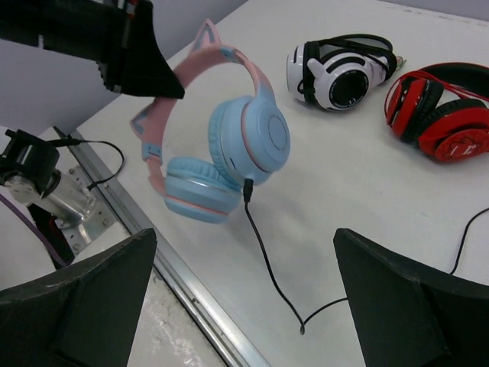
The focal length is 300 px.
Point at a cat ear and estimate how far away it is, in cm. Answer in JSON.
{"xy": [208, 36], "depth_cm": 35.2}
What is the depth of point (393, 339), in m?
0.095
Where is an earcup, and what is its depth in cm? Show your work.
Location: (199, 194)
Opposite edges: (166, 180), (239, 201)
Size in the image = √((239 − 166)² + (201 − 180)²) = 76 px
Physical size ≈ 7.7 cm
Distance = focal length × physical size / size in the image = 300 × 7.7 / 76 = 30.4 cm
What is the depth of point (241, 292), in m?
0.396
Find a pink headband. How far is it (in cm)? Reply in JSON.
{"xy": [208, 53], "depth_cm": 35.0}
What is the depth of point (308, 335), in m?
0.348
